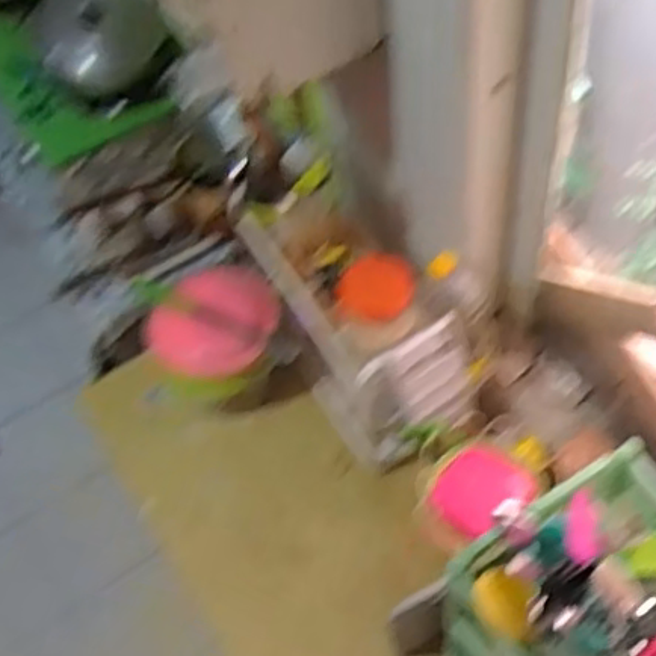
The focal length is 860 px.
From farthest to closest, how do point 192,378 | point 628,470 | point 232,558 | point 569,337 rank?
point 232,558
point 192,378
point 569,337
point 628,470

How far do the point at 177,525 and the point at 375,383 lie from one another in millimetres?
724

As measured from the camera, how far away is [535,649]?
848 mm

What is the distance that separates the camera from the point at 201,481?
1.734 metres

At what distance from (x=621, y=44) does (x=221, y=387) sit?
92.4cm

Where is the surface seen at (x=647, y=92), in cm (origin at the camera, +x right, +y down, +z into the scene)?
(37.0, -27.2, 98.1)

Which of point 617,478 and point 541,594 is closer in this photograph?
point 541,594

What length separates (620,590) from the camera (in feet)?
2.503

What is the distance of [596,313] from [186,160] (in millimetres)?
866

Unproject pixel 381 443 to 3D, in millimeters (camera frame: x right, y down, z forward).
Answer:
(94, 201, 1483)

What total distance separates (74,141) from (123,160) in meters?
0.092

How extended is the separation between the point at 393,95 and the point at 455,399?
46.6cm

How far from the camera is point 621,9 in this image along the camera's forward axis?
92.7 cm

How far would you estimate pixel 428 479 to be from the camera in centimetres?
126.5

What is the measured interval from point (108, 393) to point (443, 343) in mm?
796

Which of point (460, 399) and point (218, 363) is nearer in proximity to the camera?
point (460, 399)

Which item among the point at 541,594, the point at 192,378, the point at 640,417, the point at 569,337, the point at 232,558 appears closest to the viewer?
the point at 541,594

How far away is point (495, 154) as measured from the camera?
1.179m

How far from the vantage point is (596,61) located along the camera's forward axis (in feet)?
3.246

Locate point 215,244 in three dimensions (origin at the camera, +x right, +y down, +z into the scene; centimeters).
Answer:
(-22.1, -16.6, 183.5)

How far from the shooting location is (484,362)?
1.404 m

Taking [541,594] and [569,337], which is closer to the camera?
[541,594]

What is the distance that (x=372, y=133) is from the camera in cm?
137.3
